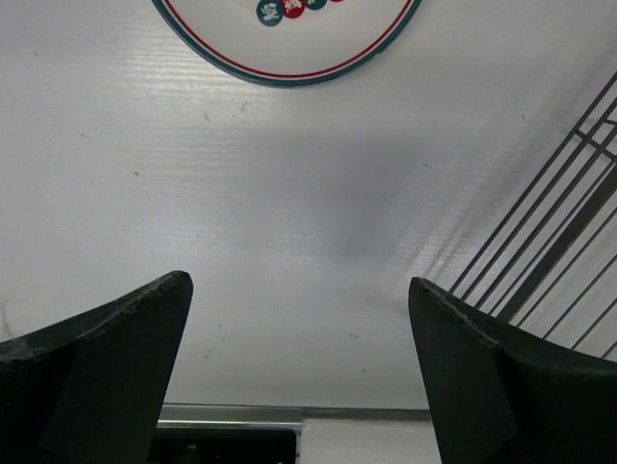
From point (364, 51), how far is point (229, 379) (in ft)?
0.965

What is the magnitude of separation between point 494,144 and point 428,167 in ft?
0.168

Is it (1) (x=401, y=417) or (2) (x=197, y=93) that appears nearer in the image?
(2) (x=197, y=93)

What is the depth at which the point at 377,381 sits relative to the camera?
37.4 cm

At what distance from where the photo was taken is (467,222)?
0.320 m

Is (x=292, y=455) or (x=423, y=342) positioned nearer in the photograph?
(x=423, y=342)

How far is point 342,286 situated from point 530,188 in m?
0.168

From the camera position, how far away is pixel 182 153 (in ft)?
0.968

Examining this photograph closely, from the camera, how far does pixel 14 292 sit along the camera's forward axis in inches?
13.04

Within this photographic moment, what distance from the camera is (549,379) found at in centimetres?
6.0

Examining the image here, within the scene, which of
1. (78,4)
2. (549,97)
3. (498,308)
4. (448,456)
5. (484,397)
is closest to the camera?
(484,397)

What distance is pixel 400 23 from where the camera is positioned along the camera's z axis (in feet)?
0.816

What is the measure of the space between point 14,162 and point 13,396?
29.5cm

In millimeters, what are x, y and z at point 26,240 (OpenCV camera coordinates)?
(-222, 7, 316)

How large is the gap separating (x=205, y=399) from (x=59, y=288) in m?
0.161

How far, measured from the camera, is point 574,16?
27.0cm

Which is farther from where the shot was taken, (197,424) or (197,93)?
(197,424)

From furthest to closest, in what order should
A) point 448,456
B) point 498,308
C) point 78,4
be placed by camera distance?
1. point 498,308
2. point 78,4
3. point 448,456

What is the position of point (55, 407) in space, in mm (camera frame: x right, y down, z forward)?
(-47, 32, 73)

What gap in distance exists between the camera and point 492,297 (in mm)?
344

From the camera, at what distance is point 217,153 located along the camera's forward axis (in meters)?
0.296

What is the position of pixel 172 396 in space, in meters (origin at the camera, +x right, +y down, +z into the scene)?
(-0.127, 0.154, 0.374)

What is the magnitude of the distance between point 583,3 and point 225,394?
0.416 meters
